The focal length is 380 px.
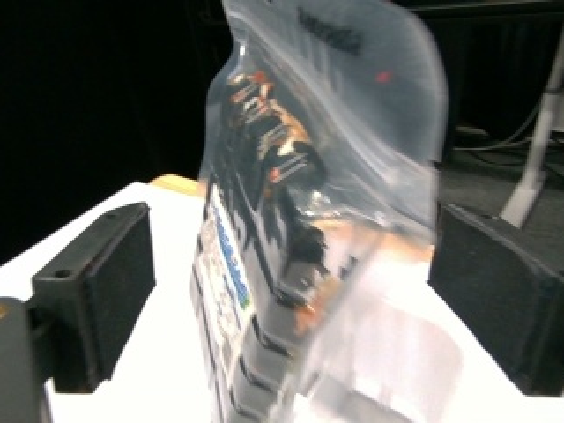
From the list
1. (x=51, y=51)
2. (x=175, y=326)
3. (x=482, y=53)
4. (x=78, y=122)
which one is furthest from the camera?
(x=482, y=53)

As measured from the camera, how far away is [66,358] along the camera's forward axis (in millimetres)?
68

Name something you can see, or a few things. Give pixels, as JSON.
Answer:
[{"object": "bag", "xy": [300, 219]}]

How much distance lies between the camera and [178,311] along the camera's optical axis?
0.353 metres

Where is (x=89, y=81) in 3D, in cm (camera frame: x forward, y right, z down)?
(115.0, -60.1, -40.3)

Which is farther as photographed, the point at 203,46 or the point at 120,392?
the point at 203,46

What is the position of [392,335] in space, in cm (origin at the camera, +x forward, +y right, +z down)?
(29.9, 8.4, 9.5)

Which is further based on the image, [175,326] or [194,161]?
[194,161]

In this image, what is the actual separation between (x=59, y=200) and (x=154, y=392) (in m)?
1.066

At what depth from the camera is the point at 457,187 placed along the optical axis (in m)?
1.613

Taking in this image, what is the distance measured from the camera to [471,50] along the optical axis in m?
1.792

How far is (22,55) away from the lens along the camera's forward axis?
994 millimetres

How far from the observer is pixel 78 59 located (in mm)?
1108

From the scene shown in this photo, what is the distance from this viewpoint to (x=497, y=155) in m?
1.762

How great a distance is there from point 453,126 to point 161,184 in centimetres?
133.2

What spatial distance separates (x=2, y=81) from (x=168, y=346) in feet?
3.376

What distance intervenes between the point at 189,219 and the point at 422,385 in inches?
12.49

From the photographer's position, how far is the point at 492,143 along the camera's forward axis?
1.812m
